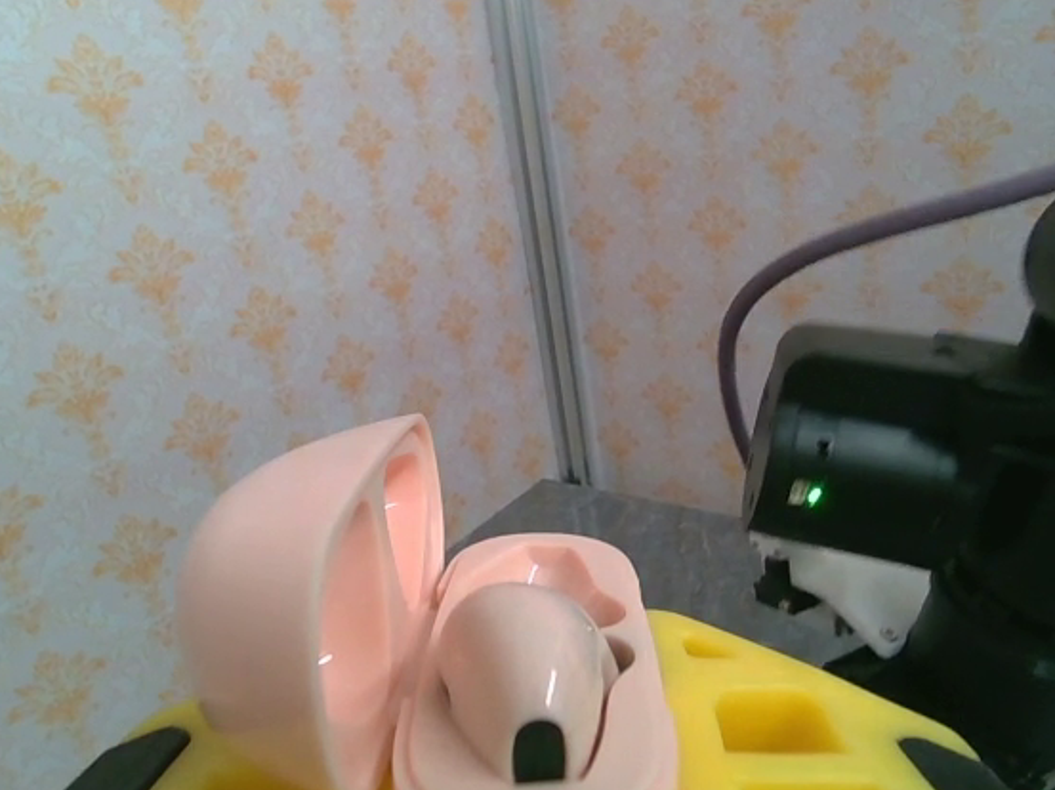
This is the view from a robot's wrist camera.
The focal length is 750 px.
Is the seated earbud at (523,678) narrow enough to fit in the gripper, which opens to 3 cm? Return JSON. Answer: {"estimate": true}
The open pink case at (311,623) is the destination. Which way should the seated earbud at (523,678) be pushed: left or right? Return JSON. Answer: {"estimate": "left"}
